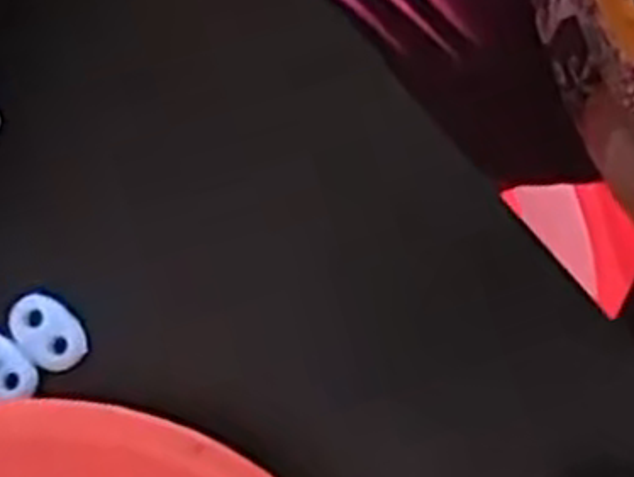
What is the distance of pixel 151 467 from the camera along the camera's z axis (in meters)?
0.311

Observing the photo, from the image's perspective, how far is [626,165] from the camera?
448 mm

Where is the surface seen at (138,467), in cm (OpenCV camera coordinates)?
(-4.5, 5.8, 31.3)

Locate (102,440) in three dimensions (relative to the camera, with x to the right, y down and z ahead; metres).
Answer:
(-0.054, 0.051, 0.313)

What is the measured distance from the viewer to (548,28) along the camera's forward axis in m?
0.465

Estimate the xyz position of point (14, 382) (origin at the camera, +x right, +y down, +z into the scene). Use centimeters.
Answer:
(-8.1, 3.8, 33.4)

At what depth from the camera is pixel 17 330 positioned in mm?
336

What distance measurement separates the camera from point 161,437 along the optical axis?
1.010 ft

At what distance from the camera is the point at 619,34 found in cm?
36.7

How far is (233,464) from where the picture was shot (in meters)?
0.303

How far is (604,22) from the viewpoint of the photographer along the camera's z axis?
0.372 meters

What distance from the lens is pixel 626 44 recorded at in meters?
0.366
